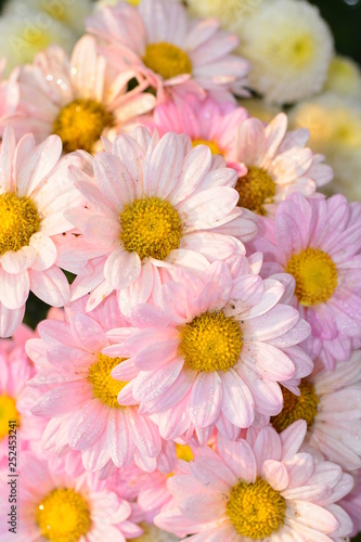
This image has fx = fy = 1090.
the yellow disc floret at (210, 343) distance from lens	0.302 m.
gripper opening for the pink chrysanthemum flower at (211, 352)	0.054 m.
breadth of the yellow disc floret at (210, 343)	0.018 m.
